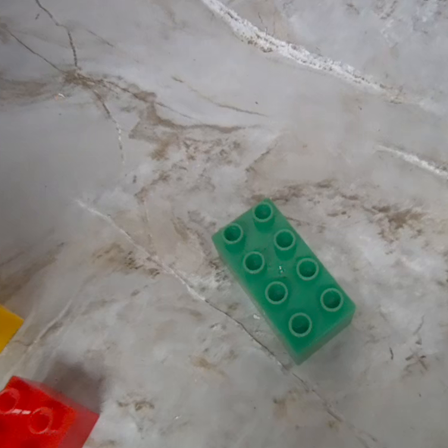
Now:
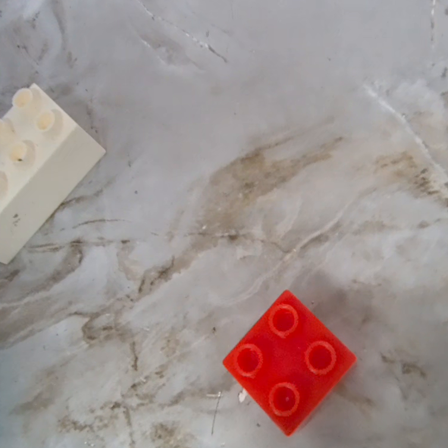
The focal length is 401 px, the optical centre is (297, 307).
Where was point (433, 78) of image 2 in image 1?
[127, 185]
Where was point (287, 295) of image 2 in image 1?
[13, 380]
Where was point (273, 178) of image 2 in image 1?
[9, 288]
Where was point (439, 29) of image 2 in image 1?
[126, 149]
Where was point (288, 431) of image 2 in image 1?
out of view
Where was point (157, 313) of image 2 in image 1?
out of view
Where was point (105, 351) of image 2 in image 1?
out of view
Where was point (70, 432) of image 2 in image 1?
out of view
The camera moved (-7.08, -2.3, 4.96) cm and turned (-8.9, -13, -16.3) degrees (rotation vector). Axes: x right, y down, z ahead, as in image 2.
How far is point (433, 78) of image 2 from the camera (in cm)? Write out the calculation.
Same point in image 1: (127, 185)
Lens distortion: small, but non-square pixels can throw off triangulation
Depth by eye ≈ 15.9 cm
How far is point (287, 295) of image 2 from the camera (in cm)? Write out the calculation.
Same point in image 1: (13, 380)
Lens distortion: small
Without the rotation = (13, 380) rotated by (8.9, 13, 16.3) degrees = (133, 252)
Disparity in x = 133 - 287 = -154 px
Pixels from centre = 133 - 297 = -164 px
Depth = (focal length * move right - pixels from centre * move ahead) / disparity = (401 * (-7.08) - (-164) * 4.96) / (-154) = (-2839.08 - (-813.44)) / (-154) = -2025.64 / (-154) = 13.2 cm
